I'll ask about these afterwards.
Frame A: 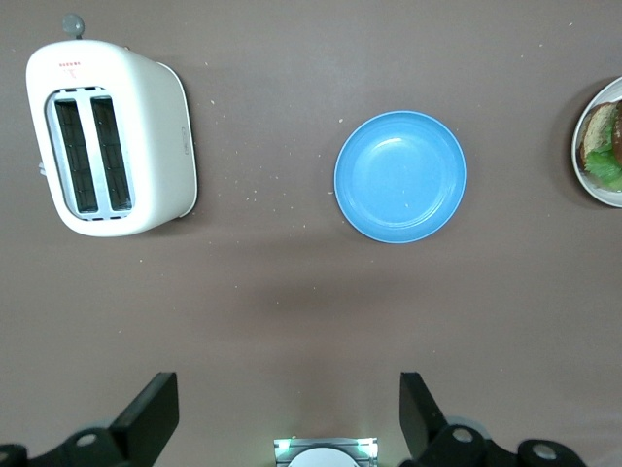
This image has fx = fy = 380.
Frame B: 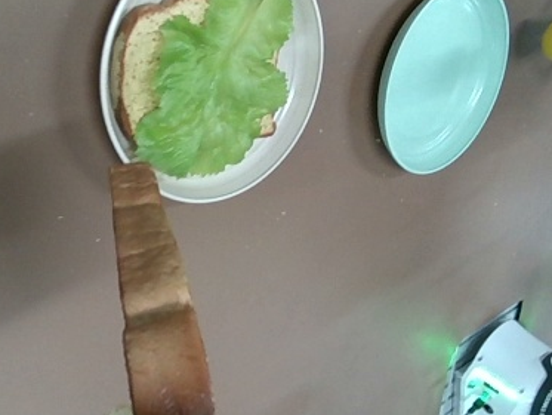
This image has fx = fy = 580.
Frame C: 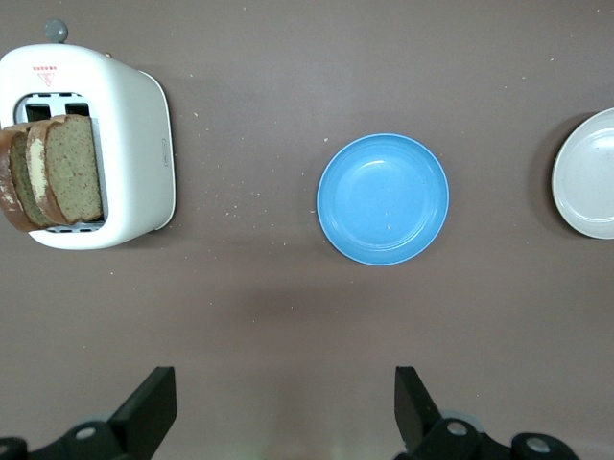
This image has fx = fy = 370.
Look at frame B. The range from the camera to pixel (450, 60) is 0.63 metres.
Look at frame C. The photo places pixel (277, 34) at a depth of 0.53 metres.
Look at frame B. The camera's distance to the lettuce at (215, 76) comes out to 0.40 metres.
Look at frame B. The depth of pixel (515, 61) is 0.73 metres.
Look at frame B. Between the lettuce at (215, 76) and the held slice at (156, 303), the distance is 0.28 metres.
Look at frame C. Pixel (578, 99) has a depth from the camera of 0.55 metres.
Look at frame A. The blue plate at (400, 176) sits 0.58 metres from the camera.
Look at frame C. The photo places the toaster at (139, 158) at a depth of 0.44 metres.
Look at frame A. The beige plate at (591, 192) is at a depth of 0.56 metres.
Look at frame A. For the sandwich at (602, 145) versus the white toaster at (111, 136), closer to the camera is the white toaster.
